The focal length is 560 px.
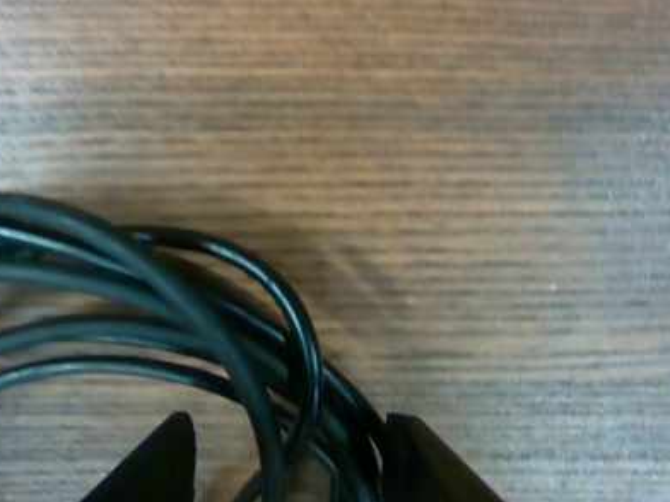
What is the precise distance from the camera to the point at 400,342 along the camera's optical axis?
0.379 feet

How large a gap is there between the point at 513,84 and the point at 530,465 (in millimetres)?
81

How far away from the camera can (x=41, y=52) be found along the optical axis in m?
0.095

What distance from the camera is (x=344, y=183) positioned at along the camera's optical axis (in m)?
0.107

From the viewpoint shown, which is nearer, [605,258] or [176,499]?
[176,499]

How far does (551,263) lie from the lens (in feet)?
0.377

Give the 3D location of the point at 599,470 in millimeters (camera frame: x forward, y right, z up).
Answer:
(127, 58, -49)

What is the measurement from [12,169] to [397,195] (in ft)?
0.240

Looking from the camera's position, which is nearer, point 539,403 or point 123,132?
point 123,132

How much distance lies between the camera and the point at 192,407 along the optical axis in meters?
0.114

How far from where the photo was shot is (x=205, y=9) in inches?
3.82

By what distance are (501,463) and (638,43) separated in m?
0.090

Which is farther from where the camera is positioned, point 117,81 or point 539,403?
point 539,403

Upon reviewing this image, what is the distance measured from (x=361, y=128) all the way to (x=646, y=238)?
0.204 feet

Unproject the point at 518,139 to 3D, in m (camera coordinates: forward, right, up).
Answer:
(0.108, 0.035, 0.022)

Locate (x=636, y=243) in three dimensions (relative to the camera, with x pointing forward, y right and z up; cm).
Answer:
(11.6, 6.1, 0.2)

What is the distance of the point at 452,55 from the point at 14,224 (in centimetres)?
8.3

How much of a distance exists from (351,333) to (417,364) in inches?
0.62

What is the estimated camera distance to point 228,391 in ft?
0.355

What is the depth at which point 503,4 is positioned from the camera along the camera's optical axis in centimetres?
10.2

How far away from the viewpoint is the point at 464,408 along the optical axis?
0.120 metres
